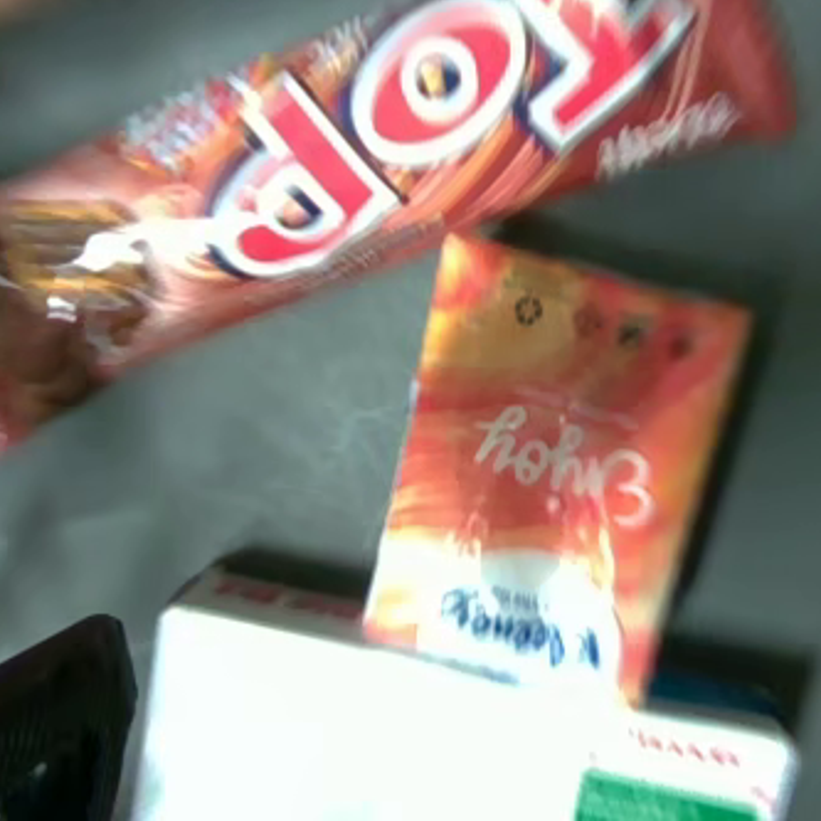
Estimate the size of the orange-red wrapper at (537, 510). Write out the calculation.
Physical span ≈ 7.3 cm
Edges: (494, 675), (599, 274)
Span in pixels = √((599 − 494)² + (675 − 274)²) = 415 px
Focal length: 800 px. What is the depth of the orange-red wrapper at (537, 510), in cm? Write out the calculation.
Distance = focal length × physical span ÷ span in pixels = 800 × 7.3 ÷ 415 = 14.1 cm
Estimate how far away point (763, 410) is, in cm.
15.4
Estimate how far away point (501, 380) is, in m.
0.133
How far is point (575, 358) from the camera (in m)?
0.131
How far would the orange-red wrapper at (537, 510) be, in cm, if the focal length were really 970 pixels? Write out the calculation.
Distance = focal length × physical span ÷ span in pixels = 970 × 7.3 ÷ 415 = 17.1 cm
